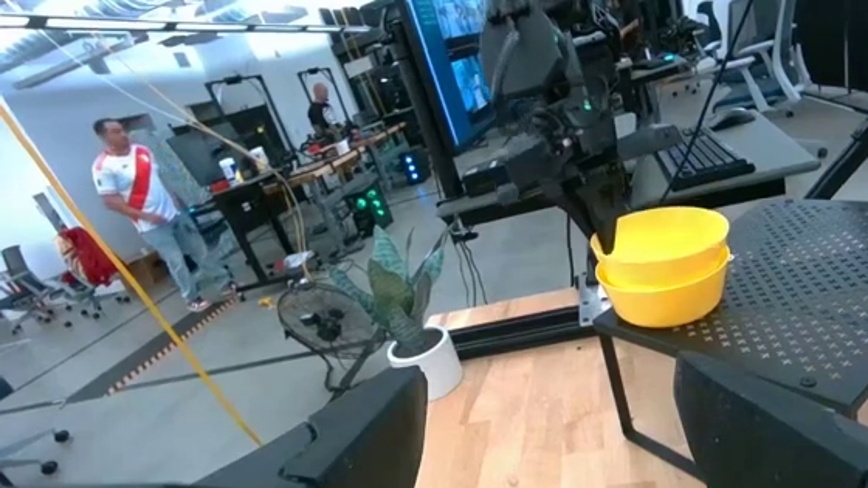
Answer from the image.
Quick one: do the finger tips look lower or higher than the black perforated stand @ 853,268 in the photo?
Lower
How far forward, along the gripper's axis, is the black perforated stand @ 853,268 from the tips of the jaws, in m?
0.318m
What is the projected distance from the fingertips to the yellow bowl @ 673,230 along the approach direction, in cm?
38.4cm
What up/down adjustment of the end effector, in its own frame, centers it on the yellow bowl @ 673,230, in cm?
Down 6.3cm
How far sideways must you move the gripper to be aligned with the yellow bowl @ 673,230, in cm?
Right 15.8cm
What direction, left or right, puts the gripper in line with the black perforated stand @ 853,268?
Right
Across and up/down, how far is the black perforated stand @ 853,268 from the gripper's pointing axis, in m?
Right 0.298m, down 0.080m
